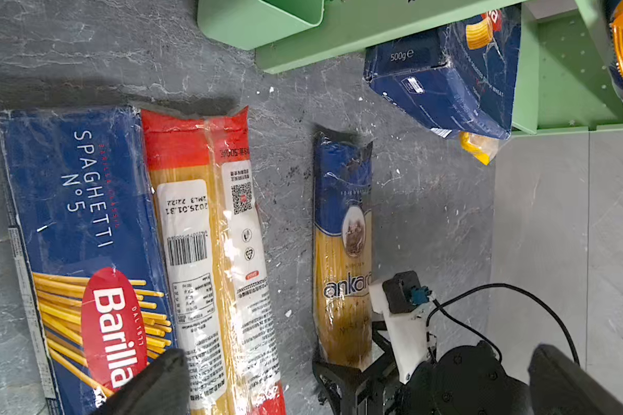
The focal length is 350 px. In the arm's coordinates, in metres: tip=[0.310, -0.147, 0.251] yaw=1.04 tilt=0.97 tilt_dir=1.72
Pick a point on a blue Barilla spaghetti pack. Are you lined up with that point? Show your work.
Blue Barilla spaghetti pack: pixel (92, 273)
Where the gripper would land, going straight down: (124, 272)
Offset right in the image: about -0.018 m
Offset up in the image: about 0.002 m
Image right, in the arm's axes = (cos(yaw), sin(yaw)) = (cos(1.04), sin(1.04)) = (0.506, 0.862)
Image up, in the arm's axes = (-sin(yaw), cos(yaw)) = (-0.862, 0.506)
Move = offset right * image right + offset up * image up = -0.018 * (0.506, 0.862) + 0.002 * (-0.862, 0.506) = (-0.011, -0.015) m
Target = tip + move = (0.310, -0.147) + (-0.011, -0.015) = (0.299, -0.162) m
Distance to move = sqrt((-0.011)^2 + (-0.015)^2) = 0.019 m
Lined up (within 0.02 m)? 0.019 < 0.02, so yes
